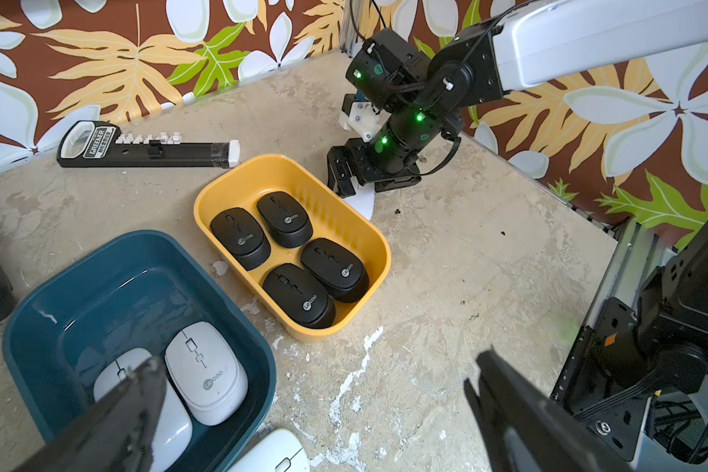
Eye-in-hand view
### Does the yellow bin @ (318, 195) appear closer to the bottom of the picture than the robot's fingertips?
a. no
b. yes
a

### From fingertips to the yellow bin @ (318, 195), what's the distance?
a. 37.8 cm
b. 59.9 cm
a

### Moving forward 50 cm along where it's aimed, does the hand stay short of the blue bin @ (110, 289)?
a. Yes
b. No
b

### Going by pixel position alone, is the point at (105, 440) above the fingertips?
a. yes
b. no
b

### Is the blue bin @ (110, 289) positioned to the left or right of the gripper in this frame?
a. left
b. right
a

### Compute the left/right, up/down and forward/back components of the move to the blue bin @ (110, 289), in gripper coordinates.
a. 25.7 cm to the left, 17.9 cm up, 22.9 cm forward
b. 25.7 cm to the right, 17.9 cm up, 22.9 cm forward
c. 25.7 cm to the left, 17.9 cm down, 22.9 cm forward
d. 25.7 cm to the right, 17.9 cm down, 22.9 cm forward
c

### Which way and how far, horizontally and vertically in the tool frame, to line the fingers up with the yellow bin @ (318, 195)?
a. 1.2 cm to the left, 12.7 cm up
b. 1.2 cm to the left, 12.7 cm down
b

